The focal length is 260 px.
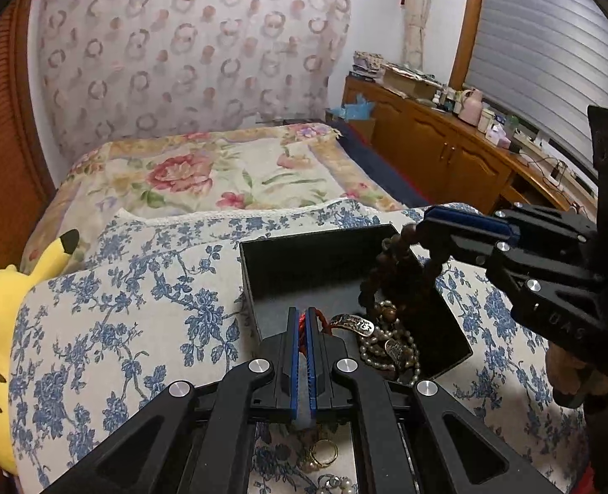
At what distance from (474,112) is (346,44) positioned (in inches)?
45.99

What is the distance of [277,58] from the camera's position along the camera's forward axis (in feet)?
4.940

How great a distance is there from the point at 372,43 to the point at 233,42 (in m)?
1.166

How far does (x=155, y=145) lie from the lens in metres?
0.969

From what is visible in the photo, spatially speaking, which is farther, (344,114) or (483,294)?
(344,114)

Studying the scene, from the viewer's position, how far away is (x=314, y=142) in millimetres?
1126

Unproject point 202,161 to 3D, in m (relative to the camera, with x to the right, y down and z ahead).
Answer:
(-0.401, -0.341, 0.923)

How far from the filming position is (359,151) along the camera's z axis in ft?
3.703

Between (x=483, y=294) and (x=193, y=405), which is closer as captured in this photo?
(x=193, y=405)

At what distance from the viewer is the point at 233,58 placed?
4.585ft

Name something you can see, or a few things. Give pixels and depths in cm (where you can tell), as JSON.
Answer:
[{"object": "wooden cabinet", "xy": [454, 151], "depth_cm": 118.8}, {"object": "dark wooden bead bracelet", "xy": [390, 268]}, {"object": "red cord bracelet", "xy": [324, 320]}, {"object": "gold ring", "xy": [324, 453]}, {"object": "open black jewelry box", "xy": [315, 255], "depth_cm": 20.2}]

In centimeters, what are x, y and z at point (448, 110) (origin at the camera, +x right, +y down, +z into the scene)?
(99.4, -94.5, 138.2)

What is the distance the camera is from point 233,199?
29.95 inches

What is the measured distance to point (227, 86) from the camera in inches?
60.33

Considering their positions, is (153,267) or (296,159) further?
(296,159)

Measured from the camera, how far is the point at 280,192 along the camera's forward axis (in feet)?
2.694

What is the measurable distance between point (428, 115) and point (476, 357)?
5.024 ft

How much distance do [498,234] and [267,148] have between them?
3.465 ft
